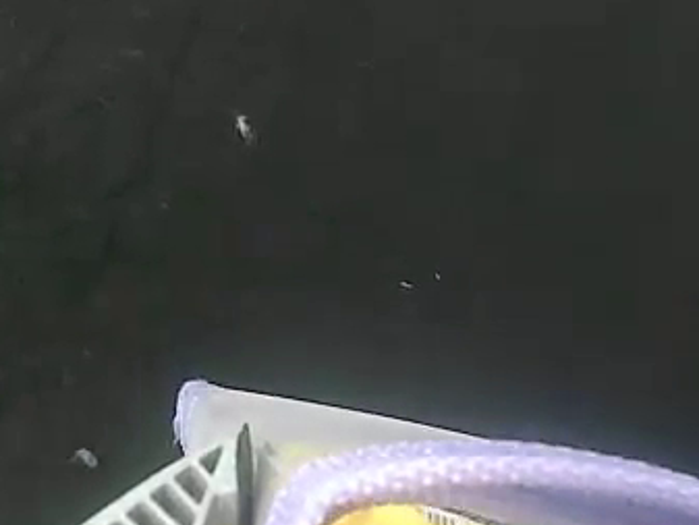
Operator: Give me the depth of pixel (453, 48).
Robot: Around 13.0 inches.
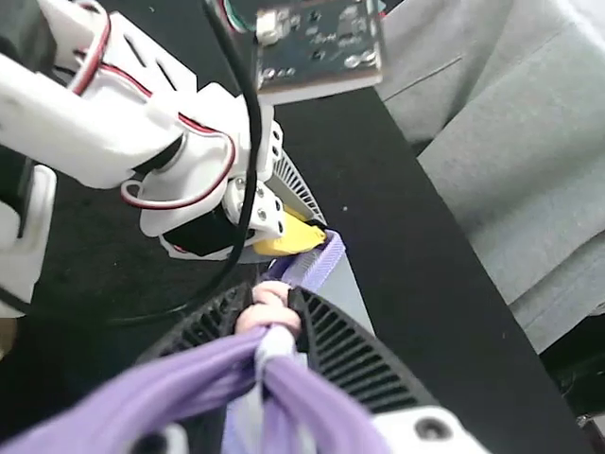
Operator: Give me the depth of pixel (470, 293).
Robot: Around 19.0 inches.
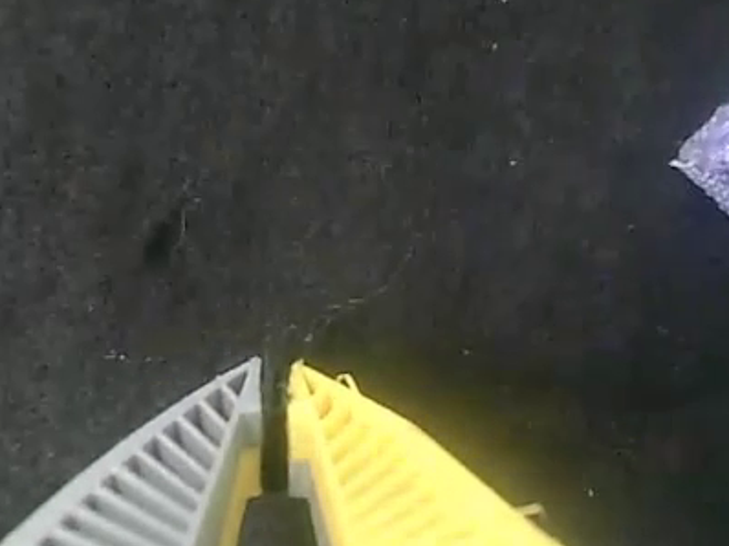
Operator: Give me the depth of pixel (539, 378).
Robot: Around 5.8 inches.
